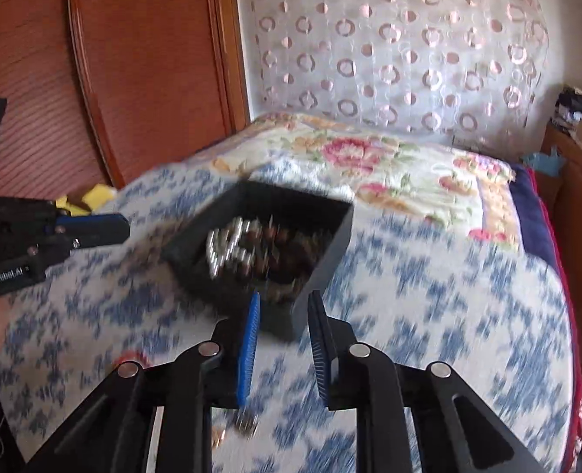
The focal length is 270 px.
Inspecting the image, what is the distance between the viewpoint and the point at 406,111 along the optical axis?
1.679 meters

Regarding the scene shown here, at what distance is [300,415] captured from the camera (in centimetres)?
15.4

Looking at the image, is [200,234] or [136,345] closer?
[136,345]

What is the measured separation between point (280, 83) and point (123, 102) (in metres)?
1.546

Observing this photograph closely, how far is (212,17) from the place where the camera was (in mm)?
915

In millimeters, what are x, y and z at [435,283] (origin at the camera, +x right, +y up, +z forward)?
(139, -45, 228)

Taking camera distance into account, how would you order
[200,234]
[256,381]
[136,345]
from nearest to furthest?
[256,381] → [136,345] → [200,234]

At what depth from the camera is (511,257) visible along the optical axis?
0.237m

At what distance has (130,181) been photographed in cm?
87.8

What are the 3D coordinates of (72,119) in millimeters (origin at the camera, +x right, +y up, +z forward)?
(-723, 389, 597)

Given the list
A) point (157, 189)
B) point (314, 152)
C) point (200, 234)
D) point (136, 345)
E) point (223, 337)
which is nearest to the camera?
point (223, 337)

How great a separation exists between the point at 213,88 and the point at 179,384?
1.369 m

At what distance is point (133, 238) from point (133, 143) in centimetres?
75.3

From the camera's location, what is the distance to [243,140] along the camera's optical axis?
1.126 meters

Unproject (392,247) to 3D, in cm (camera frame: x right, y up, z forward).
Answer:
(10.7, -1.2, 26.8)

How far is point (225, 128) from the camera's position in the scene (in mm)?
1306

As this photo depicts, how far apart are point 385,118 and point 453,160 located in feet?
3.145

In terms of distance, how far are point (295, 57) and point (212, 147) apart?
1265 millimetres

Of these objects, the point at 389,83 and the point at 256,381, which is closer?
the point at 256,381

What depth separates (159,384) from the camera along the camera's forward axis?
6.3cm

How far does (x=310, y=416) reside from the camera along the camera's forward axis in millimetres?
153

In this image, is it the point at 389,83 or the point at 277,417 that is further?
the point at 389,83

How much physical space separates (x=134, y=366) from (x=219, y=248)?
0.618 feet
